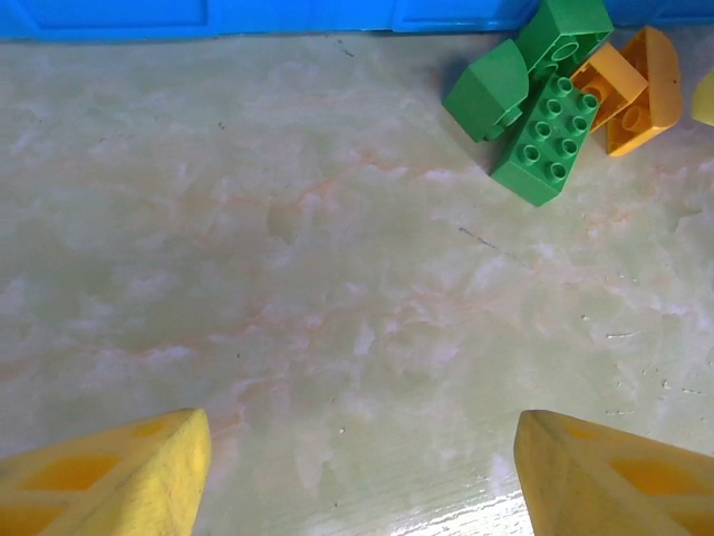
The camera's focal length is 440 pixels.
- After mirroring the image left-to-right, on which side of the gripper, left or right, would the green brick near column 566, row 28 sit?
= left
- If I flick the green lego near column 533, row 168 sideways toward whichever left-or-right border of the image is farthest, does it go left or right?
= left
